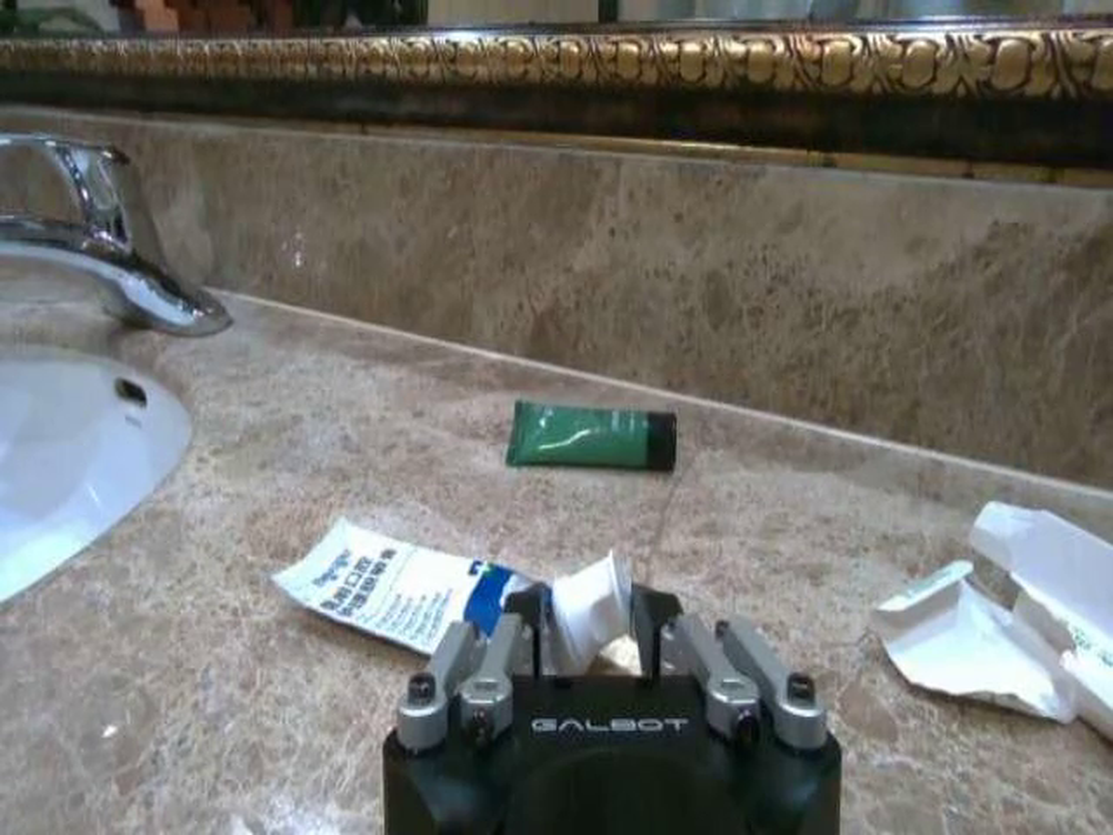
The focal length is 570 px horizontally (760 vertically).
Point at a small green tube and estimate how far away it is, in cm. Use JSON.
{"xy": [592, 437], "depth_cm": 33.6}
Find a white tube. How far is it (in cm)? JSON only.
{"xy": [409, 590], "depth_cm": 25.4}
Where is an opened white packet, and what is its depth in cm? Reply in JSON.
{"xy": [1018, 618], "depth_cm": 23.5}
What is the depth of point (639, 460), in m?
0.332
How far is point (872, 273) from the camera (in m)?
0.335
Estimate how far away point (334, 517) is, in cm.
30.4
